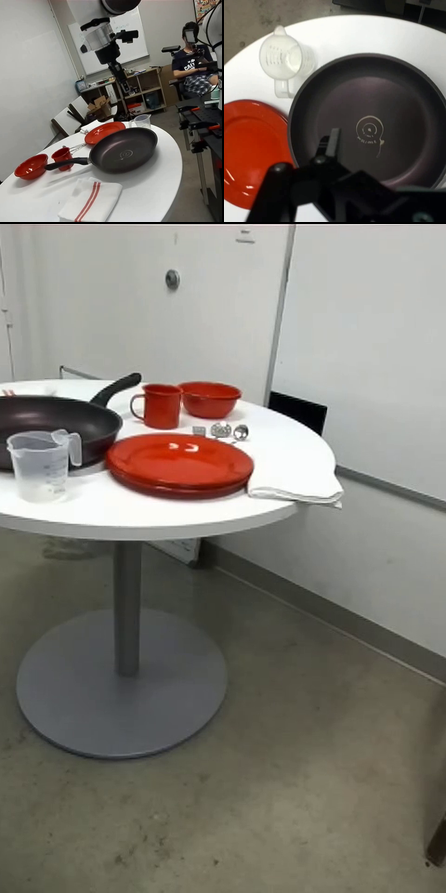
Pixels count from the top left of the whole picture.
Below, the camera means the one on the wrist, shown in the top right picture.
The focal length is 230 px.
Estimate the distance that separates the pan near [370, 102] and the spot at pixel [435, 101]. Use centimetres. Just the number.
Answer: 13.0
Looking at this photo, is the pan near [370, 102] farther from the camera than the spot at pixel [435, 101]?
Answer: yes
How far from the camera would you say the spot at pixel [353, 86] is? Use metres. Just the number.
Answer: 0.464
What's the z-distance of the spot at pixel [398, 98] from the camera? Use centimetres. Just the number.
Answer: 44.1
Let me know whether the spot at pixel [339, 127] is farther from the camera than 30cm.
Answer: yes
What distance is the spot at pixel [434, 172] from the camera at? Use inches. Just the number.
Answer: 16.2
